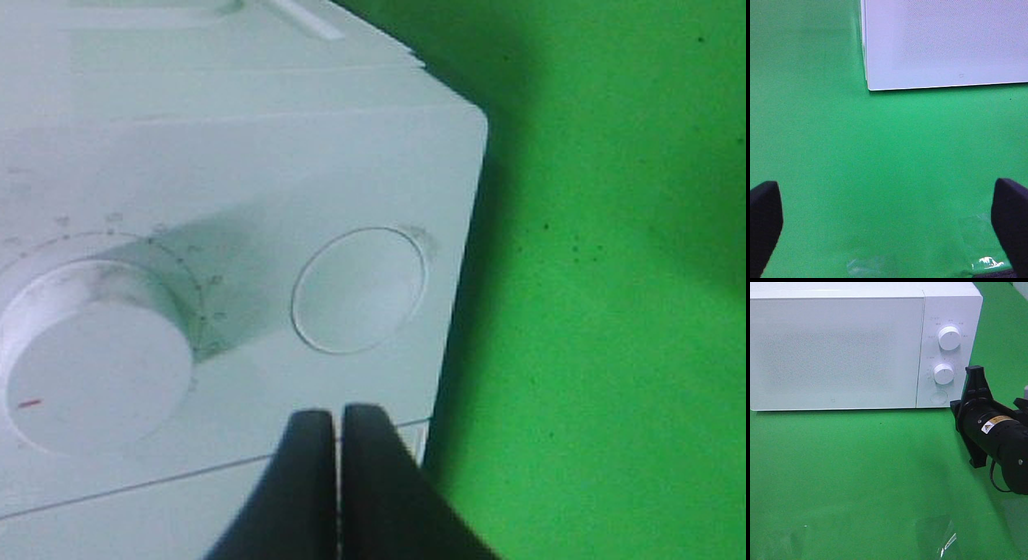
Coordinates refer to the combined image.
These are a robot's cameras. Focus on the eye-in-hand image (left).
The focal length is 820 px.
**Question:** Tell me how wide the round button at (360, 290) is. Give it in cm.
**Answer:** 3.4 cm

**Question:** Give me the range from the camera to the round button at (360, 290). Give it in cm.
**Answer:** 19.0 cm

